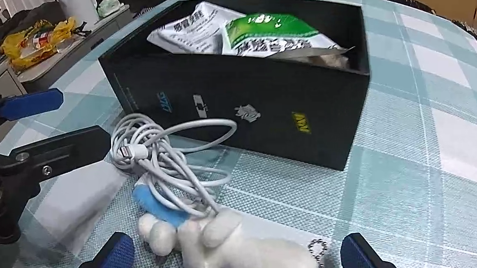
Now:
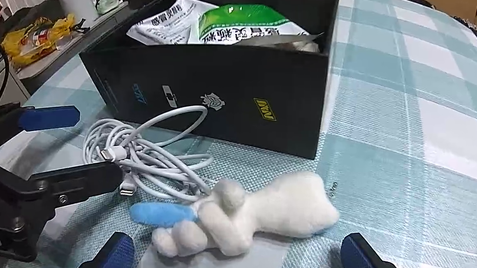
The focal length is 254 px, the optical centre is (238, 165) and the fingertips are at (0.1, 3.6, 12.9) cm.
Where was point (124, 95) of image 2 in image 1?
[147, 103]
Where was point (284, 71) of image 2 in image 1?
[324, 87]
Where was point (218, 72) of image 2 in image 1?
[255, 85]
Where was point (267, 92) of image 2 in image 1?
[305, 106]
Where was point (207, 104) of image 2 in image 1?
[241, 115]
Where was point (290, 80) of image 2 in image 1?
[331, 95]
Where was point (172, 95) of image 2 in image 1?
[203, 106]
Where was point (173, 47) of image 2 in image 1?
[206, 56]
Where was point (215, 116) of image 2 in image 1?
[247, 128]
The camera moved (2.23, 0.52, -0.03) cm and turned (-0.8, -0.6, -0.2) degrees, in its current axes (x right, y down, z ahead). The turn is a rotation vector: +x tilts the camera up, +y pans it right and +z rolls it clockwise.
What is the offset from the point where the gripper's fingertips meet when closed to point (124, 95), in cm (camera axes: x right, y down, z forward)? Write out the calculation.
Same point in image 1: (147, 103)
Lens distortion: too large to triangulate
Depth by eye ~ 17.5 cm
Right of the camera ~ -8.7 cm
Down from the camera ~ -5.4 cm
From the fingertips = (right, down, depth) - fingertips = (-8.7, -5.4, 17.5) - (0.1, 3.6, 12.9) = (-8.8, -9.0, 4.6) cm
Between the fingers? no
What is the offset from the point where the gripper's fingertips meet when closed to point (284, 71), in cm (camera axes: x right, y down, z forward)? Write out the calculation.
Same point in image 1: (324, 87)
Lens distortion: too large to triangulate
Depth by eye ~ 11.3 cm
Right of the camera ~ 2.2 cm
Down from the camera ~ -4.5 cm
From the fingertips = (right, down, depth) - fingertips = (2.2, -4.5, 11.3) - (0.1, 3.6, 12.9) = (2.1, -8.1, -1.6) cm
Between the fingers? no
